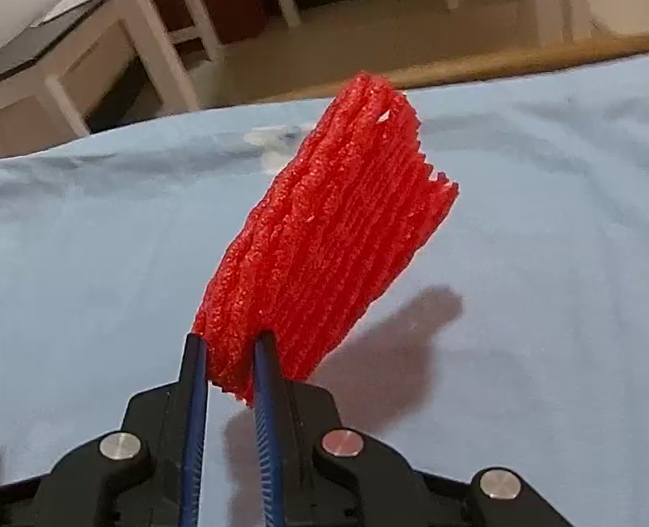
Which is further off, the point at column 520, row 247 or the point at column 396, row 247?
The point at column 520, row 247 lies farther out.
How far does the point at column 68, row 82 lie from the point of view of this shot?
I'd say 1.284m.
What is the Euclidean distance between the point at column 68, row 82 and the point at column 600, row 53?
Looks like 1.436m.
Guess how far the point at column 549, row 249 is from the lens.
It's 0.185m away.
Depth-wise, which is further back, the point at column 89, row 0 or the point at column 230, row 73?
The point at column 230, row 73 is further.
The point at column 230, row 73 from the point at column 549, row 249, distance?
I get 1.510m.
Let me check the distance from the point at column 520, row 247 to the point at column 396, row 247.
I'd say 0.078m.
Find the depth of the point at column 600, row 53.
Depth: 0.248m.
